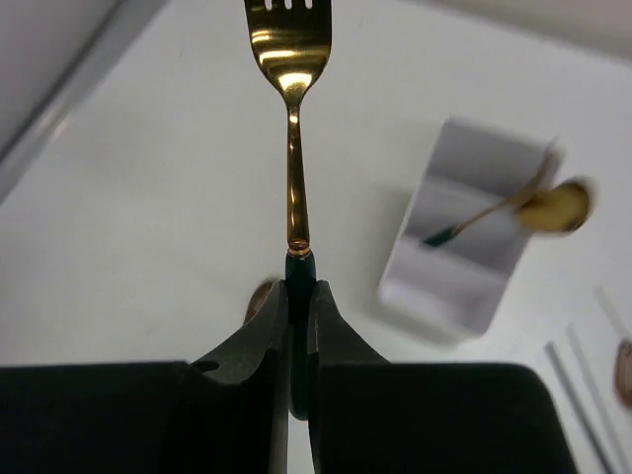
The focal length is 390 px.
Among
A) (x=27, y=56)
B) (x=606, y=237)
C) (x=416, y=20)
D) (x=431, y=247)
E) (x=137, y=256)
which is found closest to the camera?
(x=431, y=247)

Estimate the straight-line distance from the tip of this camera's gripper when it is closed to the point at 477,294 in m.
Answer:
0.226

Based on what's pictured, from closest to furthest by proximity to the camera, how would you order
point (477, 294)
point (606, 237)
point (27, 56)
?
point (477, 294)
point (606, 237)
point (27, 56)

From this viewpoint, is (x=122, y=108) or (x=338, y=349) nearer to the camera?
(x=338, y=349)

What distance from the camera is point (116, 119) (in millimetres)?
534

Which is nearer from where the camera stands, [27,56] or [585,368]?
[585,368]

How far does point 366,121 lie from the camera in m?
0.482

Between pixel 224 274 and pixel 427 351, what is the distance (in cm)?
23.0

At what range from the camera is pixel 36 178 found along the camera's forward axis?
51.7 cm

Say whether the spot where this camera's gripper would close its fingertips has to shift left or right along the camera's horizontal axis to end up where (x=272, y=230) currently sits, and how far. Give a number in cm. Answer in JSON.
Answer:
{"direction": "left", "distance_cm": 4.7}

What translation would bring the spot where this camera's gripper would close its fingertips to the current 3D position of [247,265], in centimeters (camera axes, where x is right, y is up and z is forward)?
(-7.4, -0.9, 28.8)

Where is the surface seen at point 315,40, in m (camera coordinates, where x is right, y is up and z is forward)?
(-0.001, 0.060, 0.117)

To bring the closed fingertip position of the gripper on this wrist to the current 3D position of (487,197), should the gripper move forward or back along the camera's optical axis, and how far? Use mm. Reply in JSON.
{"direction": "forward", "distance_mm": 192}

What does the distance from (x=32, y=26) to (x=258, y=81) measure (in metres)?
0.372

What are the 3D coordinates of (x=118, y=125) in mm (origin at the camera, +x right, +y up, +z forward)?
(-272, 156, 530)

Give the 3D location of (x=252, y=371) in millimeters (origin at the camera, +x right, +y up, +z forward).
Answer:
(-11, -23, 67)

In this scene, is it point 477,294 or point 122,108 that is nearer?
point 477,294

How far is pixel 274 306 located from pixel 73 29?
0.757 m

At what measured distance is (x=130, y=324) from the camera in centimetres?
43.0

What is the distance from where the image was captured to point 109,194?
49.3 centimetres

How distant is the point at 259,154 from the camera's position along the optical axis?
0.486 meters

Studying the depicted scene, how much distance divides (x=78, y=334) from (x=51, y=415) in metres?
0.481

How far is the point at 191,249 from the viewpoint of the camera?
1.484 feet

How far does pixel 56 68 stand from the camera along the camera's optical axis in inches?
25.18

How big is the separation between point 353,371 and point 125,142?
568mm

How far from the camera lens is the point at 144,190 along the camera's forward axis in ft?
1.603

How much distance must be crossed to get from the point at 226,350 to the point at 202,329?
0.358 m
